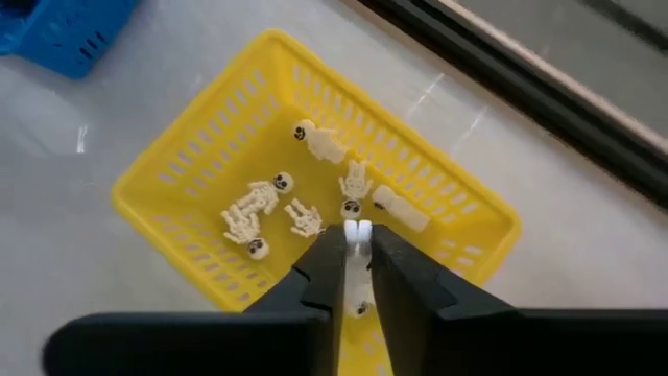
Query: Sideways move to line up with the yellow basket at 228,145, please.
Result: Should be 7cm left.
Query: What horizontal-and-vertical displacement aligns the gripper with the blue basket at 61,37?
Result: 16cm left and 7cm up to line up with the blue basket at 61,37.
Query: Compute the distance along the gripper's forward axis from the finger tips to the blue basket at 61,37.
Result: Approximately 11cm.
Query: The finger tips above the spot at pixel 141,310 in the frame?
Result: Yes.
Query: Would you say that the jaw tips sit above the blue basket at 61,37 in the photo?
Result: No.
